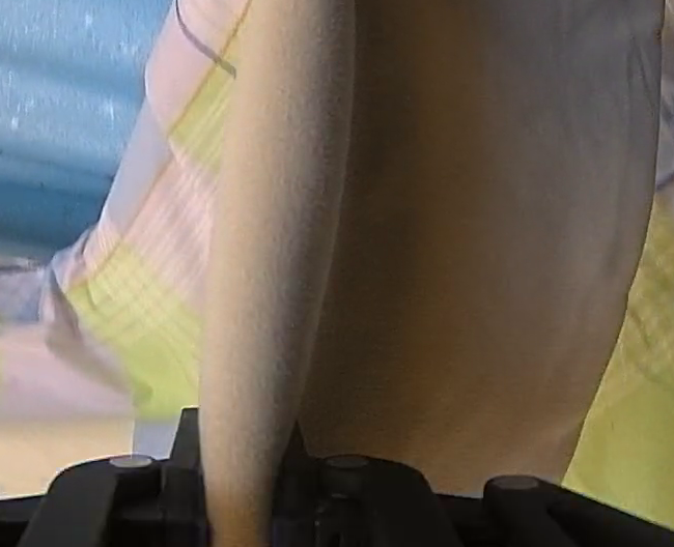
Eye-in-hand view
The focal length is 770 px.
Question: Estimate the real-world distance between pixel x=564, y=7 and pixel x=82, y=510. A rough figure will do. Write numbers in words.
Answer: one hundred sixty-two millimetres

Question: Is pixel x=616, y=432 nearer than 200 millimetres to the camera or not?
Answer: no

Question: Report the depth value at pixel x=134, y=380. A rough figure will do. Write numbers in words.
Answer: seven hundred fifty-five millimetres

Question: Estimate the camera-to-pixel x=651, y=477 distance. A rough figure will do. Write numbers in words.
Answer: three hundred two millimetres

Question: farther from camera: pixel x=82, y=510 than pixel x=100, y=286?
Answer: no

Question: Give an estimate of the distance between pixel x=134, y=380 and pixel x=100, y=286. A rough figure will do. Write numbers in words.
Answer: one hundred seven millimetres

